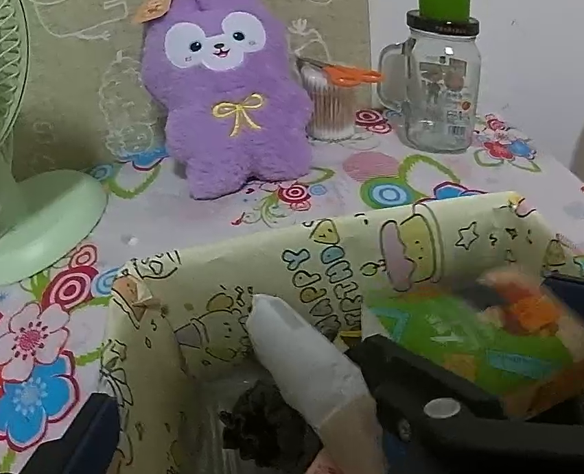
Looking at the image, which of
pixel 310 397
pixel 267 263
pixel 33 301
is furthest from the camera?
pixel 33 301

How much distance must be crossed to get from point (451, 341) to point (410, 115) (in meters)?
0.339

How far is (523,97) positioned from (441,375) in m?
0.638

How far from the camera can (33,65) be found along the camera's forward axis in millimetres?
374

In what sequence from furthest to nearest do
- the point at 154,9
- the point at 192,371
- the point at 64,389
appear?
the point at 154,9
the point at 64,389
the point at 192,371

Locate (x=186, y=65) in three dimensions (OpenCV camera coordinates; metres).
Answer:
(-0.089, -0.154, 0.343)

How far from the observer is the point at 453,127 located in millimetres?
394

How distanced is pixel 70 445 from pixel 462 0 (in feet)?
1.401

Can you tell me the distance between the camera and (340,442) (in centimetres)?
12.3

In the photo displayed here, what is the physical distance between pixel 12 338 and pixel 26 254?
0.087 m

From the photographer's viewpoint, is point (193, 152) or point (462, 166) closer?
point (193, 152)

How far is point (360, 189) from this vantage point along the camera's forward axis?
37.4 cm

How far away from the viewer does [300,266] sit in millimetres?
182

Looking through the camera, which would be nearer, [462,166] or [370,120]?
[462,166]

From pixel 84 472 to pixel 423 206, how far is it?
166 mm

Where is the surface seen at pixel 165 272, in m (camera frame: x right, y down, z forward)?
(-0.052, 0.014, 0.169)

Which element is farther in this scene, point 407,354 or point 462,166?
point 462,166

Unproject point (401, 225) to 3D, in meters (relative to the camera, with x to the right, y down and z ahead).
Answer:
(0.049, -0.006, 0.184)

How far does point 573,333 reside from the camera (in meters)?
0.116

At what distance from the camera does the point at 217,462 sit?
183 millimetres

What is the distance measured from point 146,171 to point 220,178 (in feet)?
0.392

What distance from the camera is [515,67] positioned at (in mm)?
532

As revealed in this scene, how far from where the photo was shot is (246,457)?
151 millimetres
